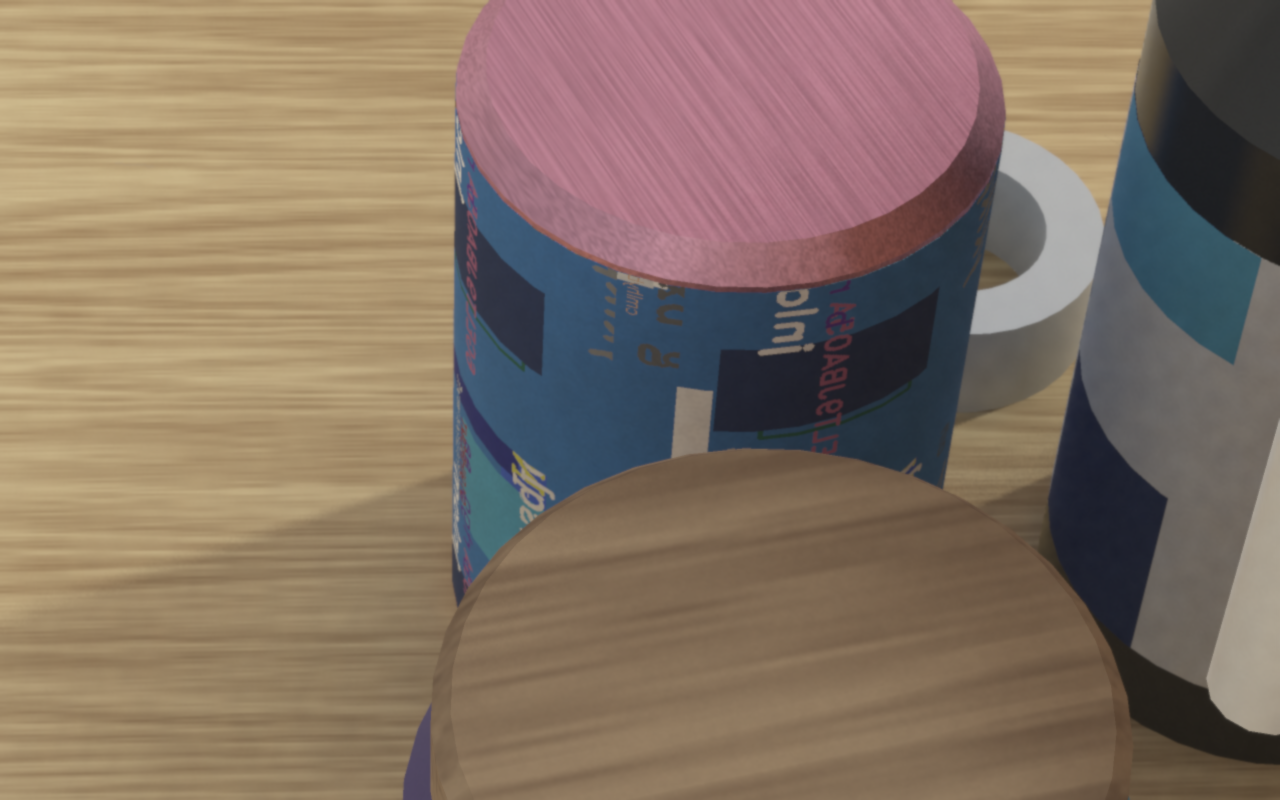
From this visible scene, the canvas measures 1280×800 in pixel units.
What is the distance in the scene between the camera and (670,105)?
1.430 ft

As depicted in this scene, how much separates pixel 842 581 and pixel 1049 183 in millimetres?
230

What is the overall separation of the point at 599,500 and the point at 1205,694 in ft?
0.57

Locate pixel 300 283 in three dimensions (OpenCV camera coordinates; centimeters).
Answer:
(-5.8, -2.0, 56.4)

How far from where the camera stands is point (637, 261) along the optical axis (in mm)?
420

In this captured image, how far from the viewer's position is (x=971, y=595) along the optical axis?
34.3cm

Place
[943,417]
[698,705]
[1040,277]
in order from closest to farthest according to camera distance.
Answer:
[698,705], [943,417], [1040,277]

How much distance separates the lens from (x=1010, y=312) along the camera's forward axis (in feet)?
1.77

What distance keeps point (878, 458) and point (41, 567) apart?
0.470ft

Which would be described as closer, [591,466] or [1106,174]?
[591,466]

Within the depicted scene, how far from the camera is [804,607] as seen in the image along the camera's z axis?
341 mm

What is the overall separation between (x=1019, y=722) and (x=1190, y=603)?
15.8 cm

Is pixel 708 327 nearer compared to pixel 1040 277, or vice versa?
pixel 708 327

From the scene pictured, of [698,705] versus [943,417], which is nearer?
[698,705]

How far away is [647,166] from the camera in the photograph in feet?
1.40

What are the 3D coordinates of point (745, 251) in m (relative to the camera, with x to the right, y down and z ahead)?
(0.013, -0.019, 0.419)

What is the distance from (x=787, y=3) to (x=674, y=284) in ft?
0.17

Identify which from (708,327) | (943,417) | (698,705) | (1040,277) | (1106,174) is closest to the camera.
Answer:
(698,705)

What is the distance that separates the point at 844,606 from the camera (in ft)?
1.12

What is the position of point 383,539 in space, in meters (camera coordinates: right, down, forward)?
(-0.041, 0.022, 0.526)

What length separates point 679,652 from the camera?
1.104 ft

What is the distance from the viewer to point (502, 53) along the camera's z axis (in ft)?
1.45

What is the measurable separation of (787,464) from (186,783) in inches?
6.67
